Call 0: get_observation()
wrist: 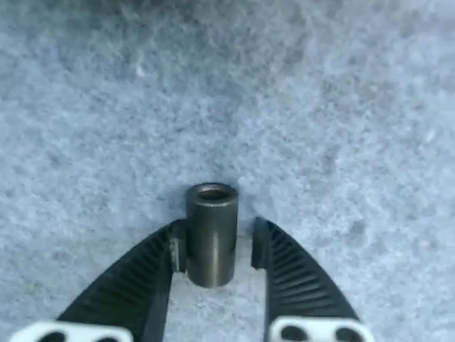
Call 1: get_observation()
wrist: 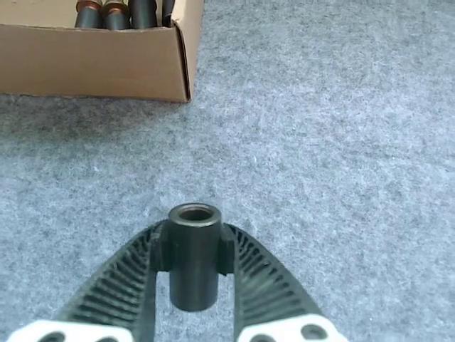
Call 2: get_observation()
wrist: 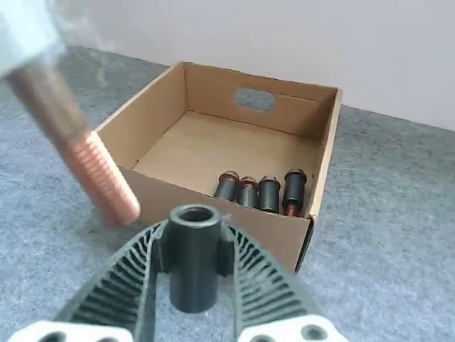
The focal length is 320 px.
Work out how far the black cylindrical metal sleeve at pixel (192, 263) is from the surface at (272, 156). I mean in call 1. 0.106 m
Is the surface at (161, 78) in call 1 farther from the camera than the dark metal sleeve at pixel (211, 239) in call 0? yes
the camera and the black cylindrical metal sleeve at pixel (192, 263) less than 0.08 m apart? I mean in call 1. no
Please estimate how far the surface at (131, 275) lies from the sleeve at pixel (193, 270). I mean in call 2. 0.024 m
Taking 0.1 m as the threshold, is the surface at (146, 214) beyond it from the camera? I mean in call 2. yes
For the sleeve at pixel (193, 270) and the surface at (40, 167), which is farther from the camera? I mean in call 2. the surface at (40, 167)
